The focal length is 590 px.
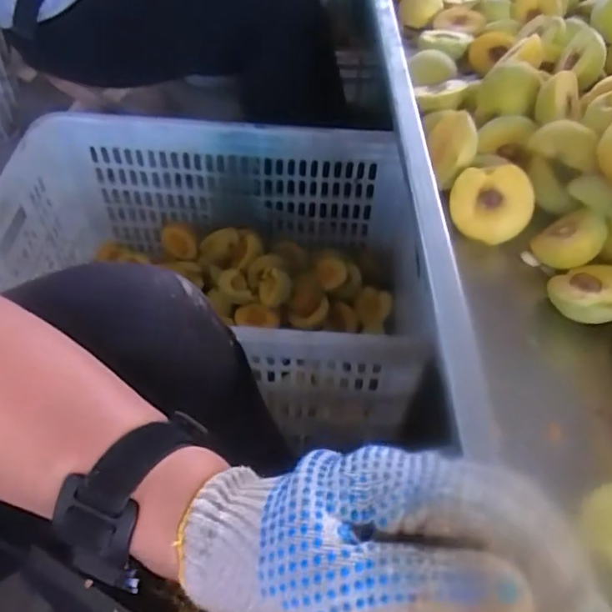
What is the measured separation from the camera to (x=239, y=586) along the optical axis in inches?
7.96

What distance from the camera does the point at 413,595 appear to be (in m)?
0.18

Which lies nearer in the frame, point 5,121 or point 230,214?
point 230,214

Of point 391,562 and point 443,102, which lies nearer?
point 391,562

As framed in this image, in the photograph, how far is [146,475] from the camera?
0.778 feet

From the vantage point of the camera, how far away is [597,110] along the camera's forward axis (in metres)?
0.51

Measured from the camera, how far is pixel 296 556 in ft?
0.62

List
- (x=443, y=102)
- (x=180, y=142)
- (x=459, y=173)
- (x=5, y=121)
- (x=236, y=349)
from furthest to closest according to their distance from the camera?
(x=5, y=121)
(x=180, y=142)
(x=443, y=102)
(x=459, y=173)
(x=236, y=349)

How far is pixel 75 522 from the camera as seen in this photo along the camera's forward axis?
24.0cm

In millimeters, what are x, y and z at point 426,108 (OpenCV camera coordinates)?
(120, -197, 591)

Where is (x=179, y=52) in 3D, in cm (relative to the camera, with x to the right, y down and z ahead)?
(-20.1, -40.3, 94.2)

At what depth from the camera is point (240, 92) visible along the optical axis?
1130mm

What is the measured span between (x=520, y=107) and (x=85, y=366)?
1.535 feet

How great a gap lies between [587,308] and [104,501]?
347mm

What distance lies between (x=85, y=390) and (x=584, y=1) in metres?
0.77

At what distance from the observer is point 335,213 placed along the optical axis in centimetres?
91.7

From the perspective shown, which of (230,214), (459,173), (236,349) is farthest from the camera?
(230,214)

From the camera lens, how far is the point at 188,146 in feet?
2.74

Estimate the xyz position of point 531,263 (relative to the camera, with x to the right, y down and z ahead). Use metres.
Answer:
(0.189, -0.036, 0.496)

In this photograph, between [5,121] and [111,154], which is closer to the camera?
[111,154]

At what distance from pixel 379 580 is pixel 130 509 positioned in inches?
4.20

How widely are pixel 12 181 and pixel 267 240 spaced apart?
39.3 centimetres
